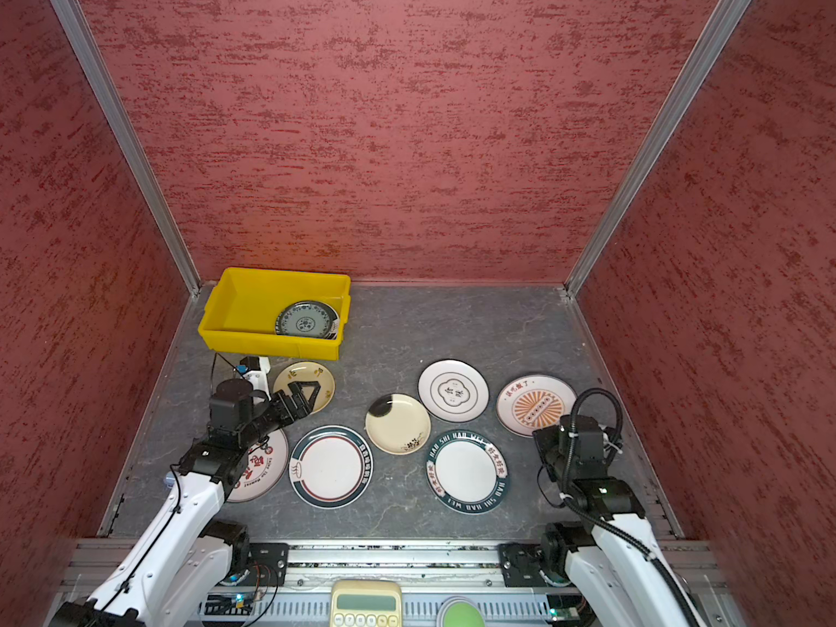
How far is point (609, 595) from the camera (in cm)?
56.8
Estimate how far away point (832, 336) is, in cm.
57.8
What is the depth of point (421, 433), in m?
0.92
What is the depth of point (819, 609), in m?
0.59
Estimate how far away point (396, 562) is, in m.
0.77
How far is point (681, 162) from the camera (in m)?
0.87
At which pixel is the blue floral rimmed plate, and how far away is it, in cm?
(298, 318), 113.8 cm
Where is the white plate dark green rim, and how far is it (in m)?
(332, 333), 1.097 m
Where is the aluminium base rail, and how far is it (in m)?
(423, 576), 0.742 m
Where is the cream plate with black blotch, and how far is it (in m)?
(396, 424), 0.938 m
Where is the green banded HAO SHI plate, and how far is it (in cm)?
(467, 472), 87.4 cm
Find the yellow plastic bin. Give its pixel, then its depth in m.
(243, 306), 1.183 m
